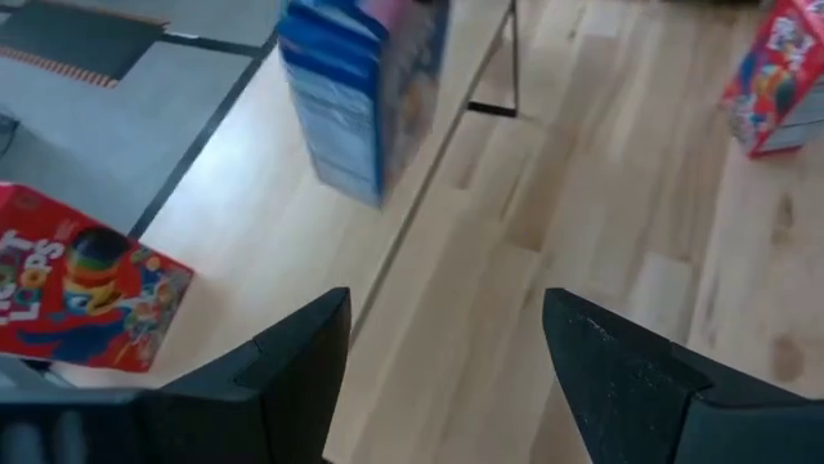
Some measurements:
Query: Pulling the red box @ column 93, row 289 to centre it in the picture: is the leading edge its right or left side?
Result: right
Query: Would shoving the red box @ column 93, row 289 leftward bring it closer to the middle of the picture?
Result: no
